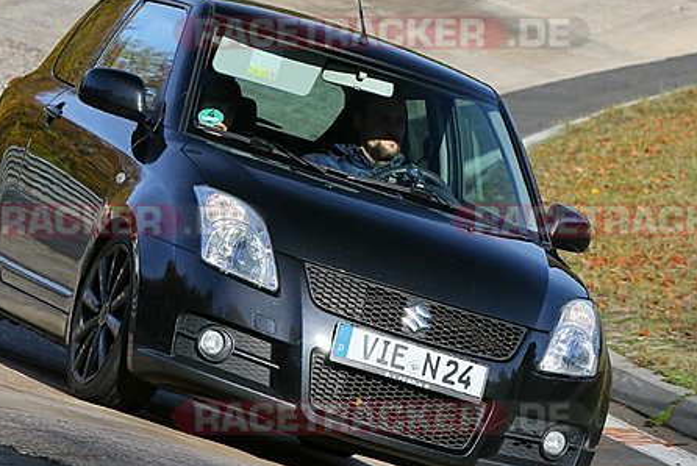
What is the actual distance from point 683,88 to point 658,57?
4.50 meters

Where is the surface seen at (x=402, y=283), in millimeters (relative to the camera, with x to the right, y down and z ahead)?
(201, 189, 15647)

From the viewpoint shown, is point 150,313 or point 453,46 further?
point 453,46

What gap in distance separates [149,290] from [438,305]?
1106 mm

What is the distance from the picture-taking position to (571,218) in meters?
18.2

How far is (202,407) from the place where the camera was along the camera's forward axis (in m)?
16.5

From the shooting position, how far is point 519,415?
16.1 m

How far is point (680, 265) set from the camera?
101 feet

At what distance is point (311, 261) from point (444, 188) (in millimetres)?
2310

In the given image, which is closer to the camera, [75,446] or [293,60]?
[75,446]

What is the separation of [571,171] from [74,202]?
20.2 m

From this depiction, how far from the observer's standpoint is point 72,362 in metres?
17.2

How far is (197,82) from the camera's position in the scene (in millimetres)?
17728

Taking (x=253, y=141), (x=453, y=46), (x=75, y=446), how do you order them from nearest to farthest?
(x=75, y=446) < (x=253, y=141) < (x=453, y=46)

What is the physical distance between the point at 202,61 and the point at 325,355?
2.76 meters

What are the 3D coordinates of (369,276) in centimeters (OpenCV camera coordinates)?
(8, 16, 1560)

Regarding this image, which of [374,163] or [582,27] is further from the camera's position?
[582,27]

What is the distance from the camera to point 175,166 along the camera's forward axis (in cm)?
1649

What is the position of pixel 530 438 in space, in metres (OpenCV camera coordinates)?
(0.70, 0.79, 16.18)

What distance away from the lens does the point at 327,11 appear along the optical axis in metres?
50.3

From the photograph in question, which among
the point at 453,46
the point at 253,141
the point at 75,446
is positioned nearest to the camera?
the point at 75,446

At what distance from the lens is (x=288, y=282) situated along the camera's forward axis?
15.5 metres

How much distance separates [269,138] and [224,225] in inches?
69.8
